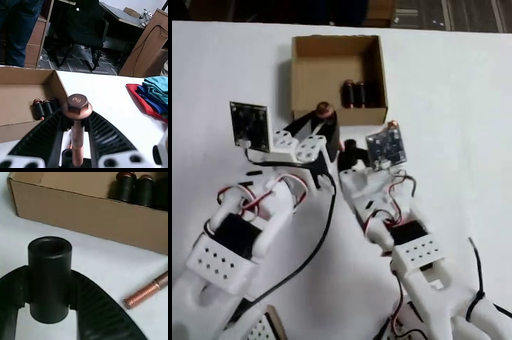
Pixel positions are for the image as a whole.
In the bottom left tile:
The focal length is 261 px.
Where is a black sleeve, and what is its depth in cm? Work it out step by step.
Pixel: (49, 277)
Edges: (50, 236), (50, 323)
Size in pixels = 323 - 236 = 87 px
Actual size ~ 4.2 cm
Depth = focal length * actual size / size in pixels = 261 * 4.2 / 87 = 12.6 cm
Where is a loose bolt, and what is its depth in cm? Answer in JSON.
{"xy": [166, 277], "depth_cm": 20.9}
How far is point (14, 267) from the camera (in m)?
0.230
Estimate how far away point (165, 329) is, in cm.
19.4
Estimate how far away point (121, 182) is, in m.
0.260
